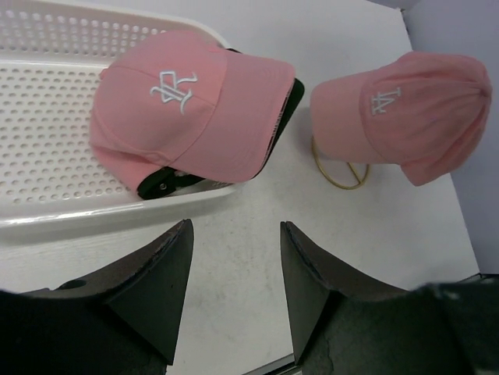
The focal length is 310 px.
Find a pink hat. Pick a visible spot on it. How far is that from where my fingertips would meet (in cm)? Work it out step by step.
Where the fingertips would meet: pixel (237, 226), depth ≈ 14.9 cm
Pink hat: pixel (413, 109), depth ≈ 39.2 cm
Forward = object depth − fingertip depth = 39.2 − 14.9 = 24.3 cm
Right of the fingertips ≈ 21.9 cm
Down from the fingertips ≈ -12.2 cm
Total distance = √(forward² + right² + down²) = √(24.3² + 21.9² + (-12.2)²) = 34.9 cm
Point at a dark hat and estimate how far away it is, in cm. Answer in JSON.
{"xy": [160, 187], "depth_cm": 39.7}
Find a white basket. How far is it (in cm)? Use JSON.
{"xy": [47, 117], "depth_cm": 37.2}
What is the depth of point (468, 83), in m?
0.364
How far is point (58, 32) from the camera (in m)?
0.358
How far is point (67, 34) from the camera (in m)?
0.364
